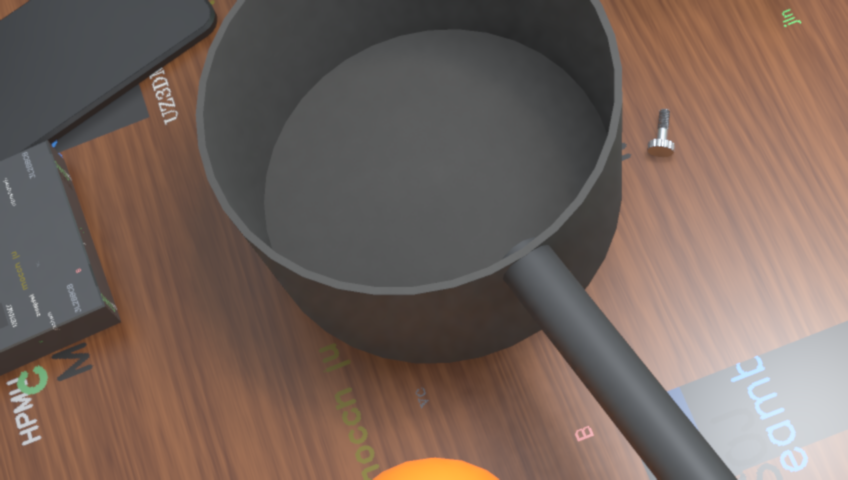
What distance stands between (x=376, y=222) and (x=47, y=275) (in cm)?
14.7

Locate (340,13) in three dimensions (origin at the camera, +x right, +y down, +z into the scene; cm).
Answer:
(-3.7, -10.1, 68.3)

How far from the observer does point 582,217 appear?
58.6 centimetres

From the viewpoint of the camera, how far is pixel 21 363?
0.682 metres

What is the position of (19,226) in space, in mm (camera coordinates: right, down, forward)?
(-182, -6, 686)

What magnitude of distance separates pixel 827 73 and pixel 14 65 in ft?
1.252

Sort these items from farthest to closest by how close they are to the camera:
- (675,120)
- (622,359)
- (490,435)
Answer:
(675,120), (490,435), (622,359)

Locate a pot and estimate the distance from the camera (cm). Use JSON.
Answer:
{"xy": [438, 183], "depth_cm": 68.5}

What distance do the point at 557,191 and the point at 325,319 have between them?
11.9 cm

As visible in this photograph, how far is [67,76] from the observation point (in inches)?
28.72

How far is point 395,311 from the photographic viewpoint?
590 mm

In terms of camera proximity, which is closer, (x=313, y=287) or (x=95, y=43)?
(x=313, y=287)

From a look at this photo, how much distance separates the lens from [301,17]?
2.192 ft

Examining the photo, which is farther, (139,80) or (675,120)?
(139,80)

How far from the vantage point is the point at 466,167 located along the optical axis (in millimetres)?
686

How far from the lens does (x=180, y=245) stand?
0.697m

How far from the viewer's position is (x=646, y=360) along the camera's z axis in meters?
0.645

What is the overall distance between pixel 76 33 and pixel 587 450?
1.044 feet
